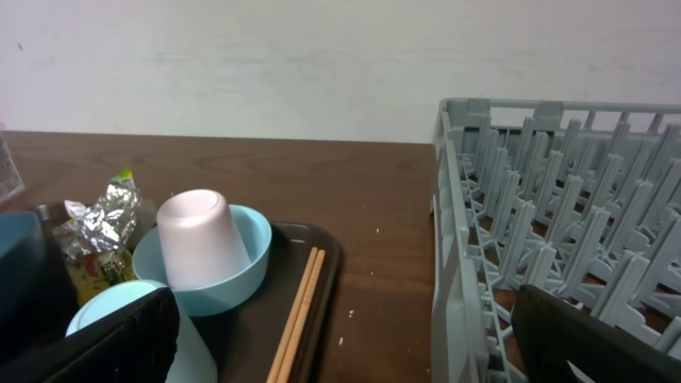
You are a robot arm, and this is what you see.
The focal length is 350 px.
Prompt: To keep a napkin apart from the small pale rounded cup at [197, 365], which side of the photo, left or right, should it be placed on?
Response: right

Prompt: To drag the small pale rounded cup at [197, 365] toward the middle of the image, which side of it do you hold, right or left?
Response: right

Prompt: If the white cup at [202, 243] were knocked straight sideways toward the closer of the photo's left and right edges, which edge would it head for, right or left?
Response: left

